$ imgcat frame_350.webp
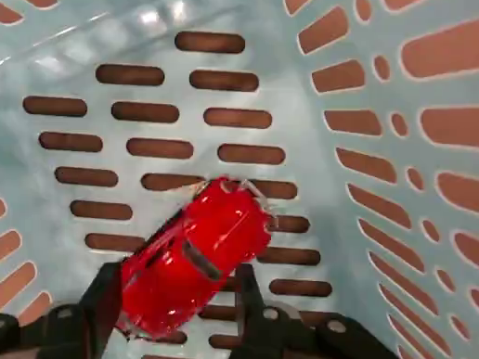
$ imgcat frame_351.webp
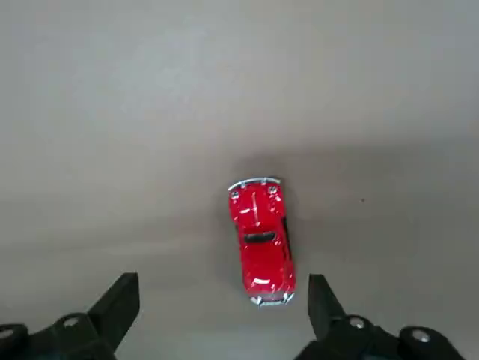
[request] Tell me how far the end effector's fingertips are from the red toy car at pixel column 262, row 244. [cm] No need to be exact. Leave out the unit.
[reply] 8
